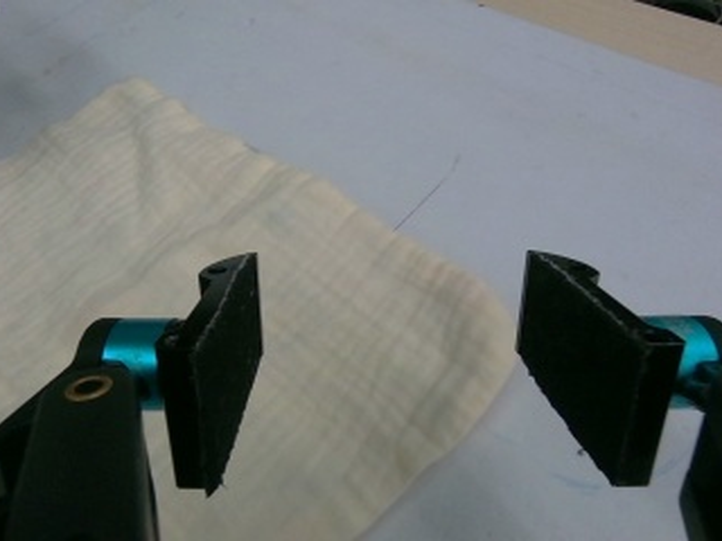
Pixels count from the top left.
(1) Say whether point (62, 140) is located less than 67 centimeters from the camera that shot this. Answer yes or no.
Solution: Yes
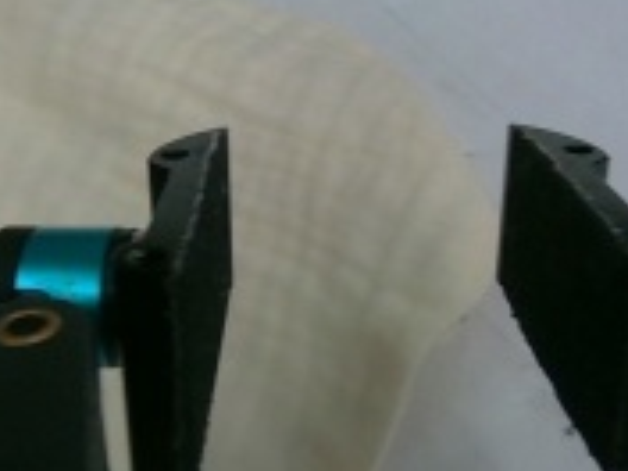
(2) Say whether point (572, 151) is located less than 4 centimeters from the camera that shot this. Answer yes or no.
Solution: No
